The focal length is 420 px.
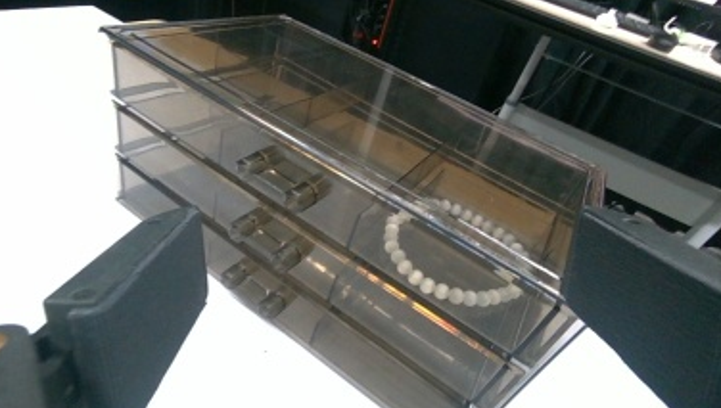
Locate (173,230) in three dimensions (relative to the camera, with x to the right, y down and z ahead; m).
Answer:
(-0.036, 0.005, 0.080)

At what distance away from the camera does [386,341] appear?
0.586 ft

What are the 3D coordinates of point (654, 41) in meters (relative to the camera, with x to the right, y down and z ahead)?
(0.714, -0.396, 1.020)

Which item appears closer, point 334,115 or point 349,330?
point 349,330

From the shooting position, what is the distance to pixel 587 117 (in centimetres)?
164.4

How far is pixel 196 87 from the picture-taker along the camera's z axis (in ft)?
0.576

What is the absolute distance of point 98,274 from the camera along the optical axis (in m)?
0.064

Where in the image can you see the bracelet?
[418, 280]

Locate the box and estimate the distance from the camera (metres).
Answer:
[326, 159], 0.155 metres

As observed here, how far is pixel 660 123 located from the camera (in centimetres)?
156.1

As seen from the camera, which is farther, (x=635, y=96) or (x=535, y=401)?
(x=635, y=96)

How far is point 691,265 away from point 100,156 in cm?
31.3

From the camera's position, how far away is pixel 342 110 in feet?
0.956

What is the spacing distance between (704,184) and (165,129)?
1.821 m

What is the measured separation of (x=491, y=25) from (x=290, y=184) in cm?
161.2

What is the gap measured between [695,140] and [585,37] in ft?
3.111

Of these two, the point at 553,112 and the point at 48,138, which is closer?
the point at 48,138

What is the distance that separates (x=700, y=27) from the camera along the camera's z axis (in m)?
1.231

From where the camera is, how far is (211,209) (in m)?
0.204
